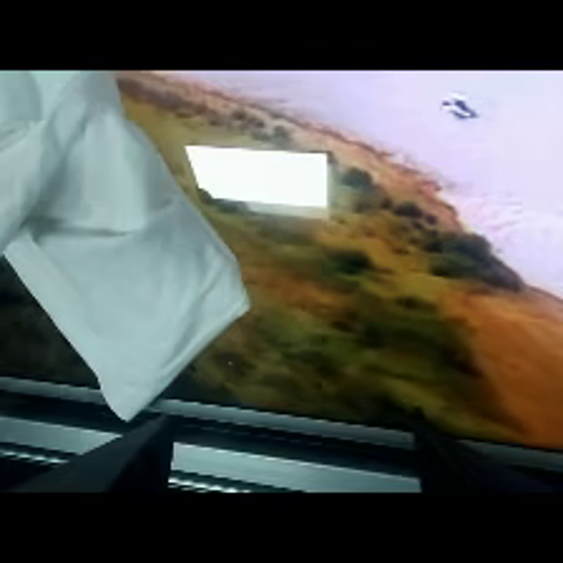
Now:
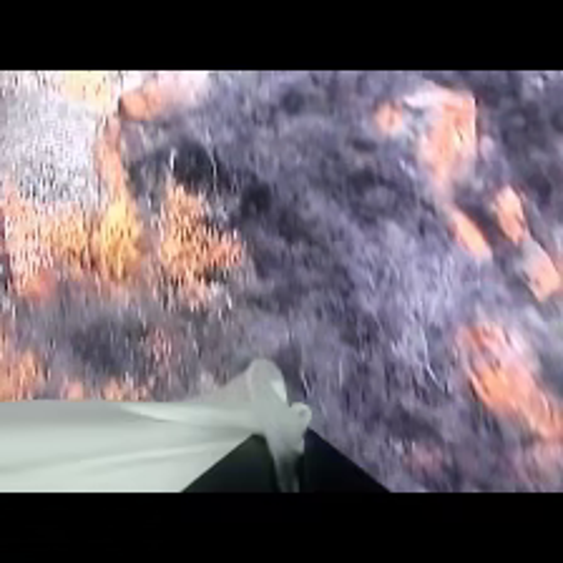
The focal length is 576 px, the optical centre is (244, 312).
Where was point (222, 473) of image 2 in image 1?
on the gripper
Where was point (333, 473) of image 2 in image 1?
on the gripper
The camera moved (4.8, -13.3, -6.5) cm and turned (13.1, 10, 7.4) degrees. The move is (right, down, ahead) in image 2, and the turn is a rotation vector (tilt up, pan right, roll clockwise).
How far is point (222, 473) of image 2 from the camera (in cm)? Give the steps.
Match in image 1: it moves with the camera, so can't triangulate
Estimated depth ≈ 12.0 cm
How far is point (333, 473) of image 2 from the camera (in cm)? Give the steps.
Match in image 1: it moves with the camera, so can't triangulate
Estimated depth ≈ 12.1 cm
